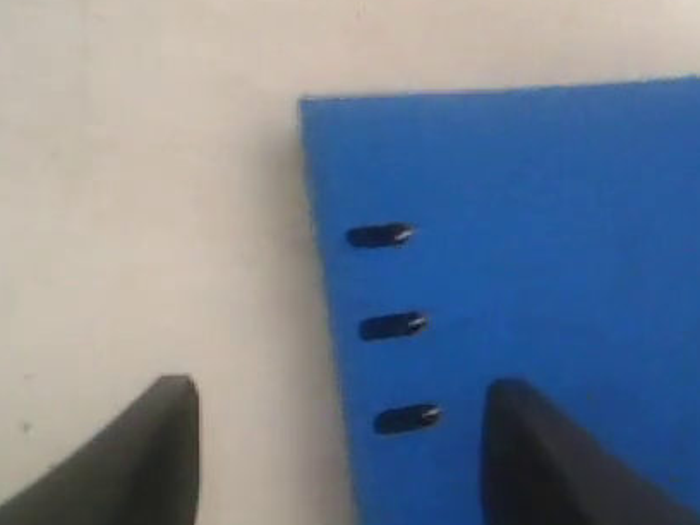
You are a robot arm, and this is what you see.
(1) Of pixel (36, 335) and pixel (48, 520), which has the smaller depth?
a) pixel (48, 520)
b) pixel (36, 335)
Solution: a
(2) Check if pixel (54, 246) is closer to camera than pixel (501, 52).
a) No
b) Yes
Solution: b
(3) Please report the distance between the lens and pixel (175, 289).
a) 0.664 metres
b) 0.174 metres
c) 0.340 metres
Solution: b
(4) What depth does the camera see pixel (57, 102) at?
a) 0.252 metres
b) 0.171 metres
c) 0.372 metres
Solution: b
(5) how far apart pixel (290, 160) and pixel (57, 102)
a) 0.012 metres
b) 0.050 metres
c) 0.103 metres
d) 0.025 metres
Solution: b
